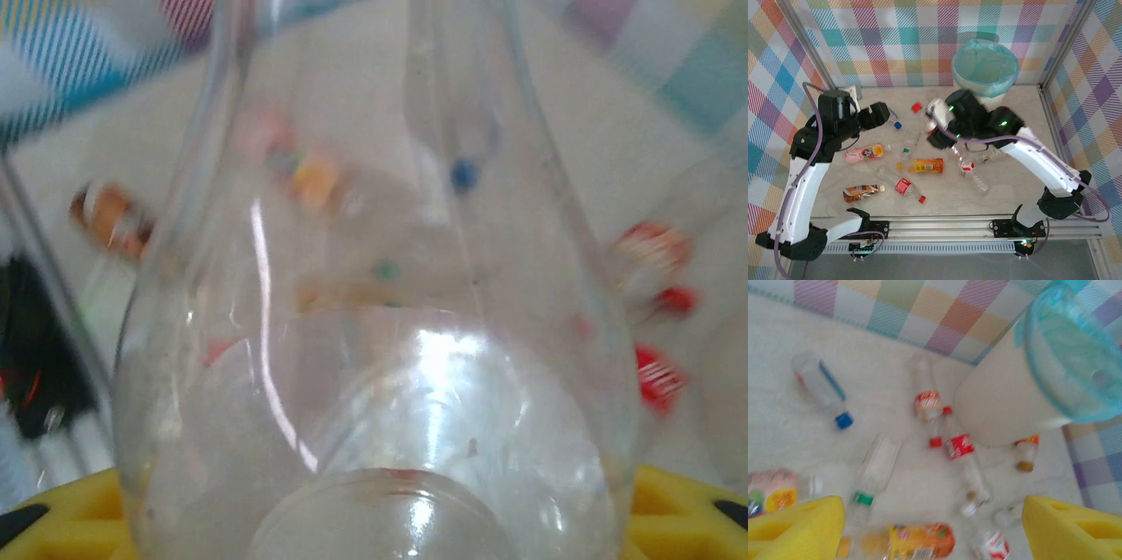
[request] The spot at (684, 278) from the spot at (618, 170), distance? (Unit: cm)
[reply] 14.4 cm
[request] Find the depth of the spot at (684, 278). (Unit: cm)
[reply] 48.6 cm
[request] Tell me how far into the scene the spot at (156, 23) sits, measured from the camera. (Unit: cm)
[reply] 60.2 cm
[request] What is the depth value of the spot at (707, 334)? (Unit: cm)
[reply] 46.3 cm
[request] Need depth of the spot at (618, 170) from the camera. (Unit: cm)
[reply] 53.7 cm
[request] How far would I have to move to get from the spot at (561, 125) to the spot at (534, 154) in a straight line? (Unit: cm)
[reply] 5.4 cm
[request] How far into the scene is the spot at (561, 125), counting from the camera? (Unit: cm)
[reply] 56.1 cm
